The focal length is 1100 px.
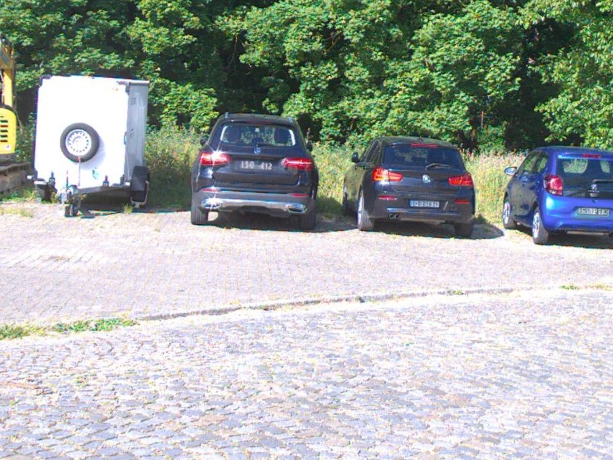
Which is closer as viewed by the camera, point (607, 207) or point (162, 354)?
point (162, 354)

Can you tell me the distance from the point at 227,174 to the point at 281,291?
545 centimetres

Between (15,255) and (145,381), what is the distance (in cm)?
660

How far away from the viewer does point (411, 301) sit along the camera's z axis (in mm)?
10519

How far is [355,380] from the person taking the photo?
22.6 feet

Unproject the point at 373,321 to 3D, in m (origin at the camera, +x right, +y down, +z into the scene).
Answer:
(0.56, 0.73, 9.24)

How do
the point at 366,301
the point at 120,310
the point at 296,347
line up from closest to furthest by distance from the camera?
the point at 296,347, the point at 120,310, the point at 366,301

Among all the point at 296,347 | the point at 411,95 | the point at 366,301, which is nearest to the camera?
the point at 296,347

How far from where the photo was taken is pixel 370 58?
2941 centimetres

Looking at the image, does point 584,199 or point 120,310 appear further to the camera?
point 584,199

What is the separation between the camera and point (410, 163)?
16.3 metres

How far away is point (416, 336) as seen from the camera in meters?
8.56

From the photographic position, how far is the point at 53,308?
9.07 m

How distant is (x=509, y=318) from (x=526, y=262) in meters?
4.40

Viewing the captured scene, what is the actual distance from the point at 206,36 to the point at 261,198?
15.5 metres

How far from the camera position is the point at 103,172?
1739 cm

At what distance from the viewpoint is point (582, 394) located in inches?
269

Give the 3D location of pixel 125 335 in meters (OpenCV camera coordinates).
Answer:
(-1.33, 0.73, 8.26)

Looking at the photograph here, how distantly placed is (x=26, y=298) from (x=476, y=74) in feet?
68.2

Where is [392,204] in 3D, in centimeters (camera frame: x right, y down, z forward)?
(128, -36, 1637)

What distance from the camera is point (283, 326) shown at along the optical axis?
28.8 ft

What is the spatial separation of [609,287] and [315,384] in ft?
21.2
